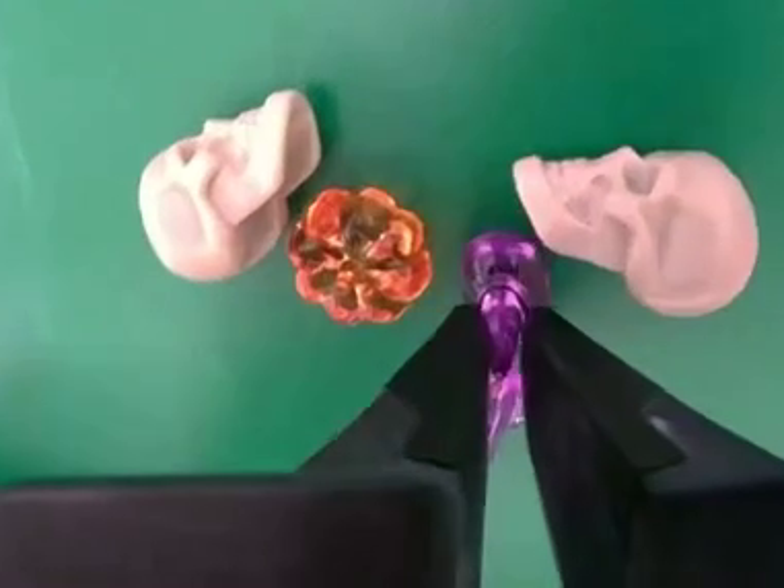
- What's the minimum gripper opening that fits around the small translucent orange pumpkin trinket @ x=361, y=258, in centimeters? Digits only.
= 2.3
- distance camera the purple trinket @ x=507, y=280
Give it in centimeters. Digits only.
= 10.8
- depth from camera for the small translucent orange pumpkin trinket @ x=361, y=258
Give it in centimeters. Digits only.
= 10.8
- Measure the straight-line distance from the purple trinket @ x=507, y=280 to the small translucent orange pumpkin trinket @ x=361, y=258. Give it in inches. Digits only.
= 0.9
